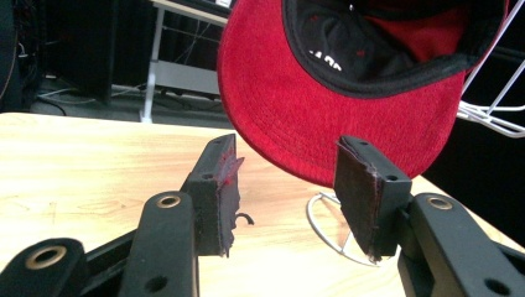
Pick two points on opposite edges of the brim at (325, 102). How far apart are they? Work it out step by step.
Actual size ≈ 16.6 cm
Edge pixels: (219, 61), (441, 148)
Size in the image = √((441 − 219)² + (148 − 61)²) = 238 px
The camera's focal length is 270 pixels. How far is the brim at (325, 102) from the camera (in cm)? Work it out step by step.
Distance = focal length × actual size / size in the image = 270 × 16.6 / 238 = 18.8 cm
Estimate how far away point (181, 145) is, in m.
0.433
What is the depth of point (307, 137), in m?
0.198
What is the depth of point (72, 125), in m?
0.385
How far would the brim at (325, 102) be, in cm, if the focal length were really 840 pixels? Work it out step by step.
Distance = focal length × actual size / size in the image = 840 × 16.6 / 238 = 58.6 cm
